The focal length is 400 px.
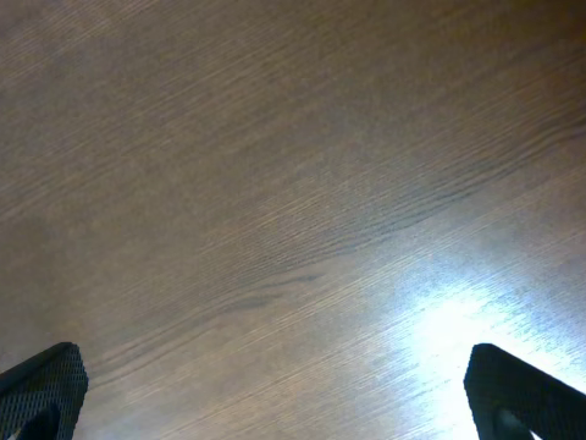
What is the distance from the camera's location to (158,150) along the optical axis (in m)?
0.341

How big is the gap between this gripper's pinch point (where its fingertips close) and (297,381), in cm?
30.3

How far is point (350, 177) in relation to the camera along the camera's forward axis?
0.357 metres

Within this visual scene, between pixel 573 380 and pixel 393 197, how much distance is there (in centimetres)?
25.6

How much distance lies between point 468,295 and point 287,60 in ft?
0.887

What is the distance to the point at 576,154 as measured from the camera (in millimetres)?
372

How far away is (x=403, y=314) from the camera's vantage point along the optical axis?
0.375 metres

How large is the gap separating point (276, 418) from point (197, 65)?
33.1 cm

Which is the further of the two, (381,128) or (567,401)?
(381,128)

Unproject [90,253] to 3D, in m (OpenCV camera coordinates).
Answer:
(-0.181, 0.030, 0.345)

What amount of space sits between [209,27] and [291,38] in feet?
0.232

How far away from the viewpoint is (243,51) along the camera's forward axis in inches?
13.31

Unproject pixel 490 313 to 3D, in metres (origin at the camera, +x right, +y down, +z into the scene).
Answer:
(0.186, 0.088, 0.382)

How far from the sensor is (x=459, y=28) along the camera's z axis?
0.351 meters

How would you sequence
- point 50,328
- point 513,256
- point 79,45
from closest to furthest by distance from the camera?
point 79,45 < point 50,328 < point 513,256

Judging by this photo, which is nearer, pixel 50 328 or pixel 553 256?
pixel 50 328

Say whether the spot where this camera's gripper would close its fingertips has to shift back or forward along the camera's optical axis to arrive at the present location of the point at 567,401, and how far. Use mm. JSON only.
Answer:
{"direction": "back", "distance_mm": 27}

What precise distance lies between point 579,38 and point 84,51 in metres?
0.433

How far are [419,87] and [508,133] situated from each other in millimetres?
92

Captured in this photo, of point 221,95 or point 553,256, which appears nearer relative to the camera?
point 221,95

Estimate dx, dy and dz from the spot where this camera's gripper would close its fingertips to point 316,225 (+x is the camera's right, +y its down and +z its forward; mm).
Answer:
(26, -30, 265)

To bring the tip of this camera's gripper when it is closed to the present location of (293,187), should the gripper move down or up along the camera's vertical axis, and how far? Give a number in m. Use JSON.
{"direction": "up", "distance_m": 0.063}

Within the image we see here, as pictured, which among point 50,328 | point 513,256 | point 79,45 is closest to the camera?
point 79,45

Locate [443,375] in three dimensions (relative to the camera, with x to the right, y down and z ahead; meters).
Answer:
(0.144, 0.149, 0.385)

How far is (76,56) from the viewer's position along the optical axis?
0.326 m

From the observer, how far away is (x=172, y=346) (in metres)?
0.360

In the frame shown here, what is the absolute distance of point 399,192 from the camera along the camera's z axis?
14.26 inches
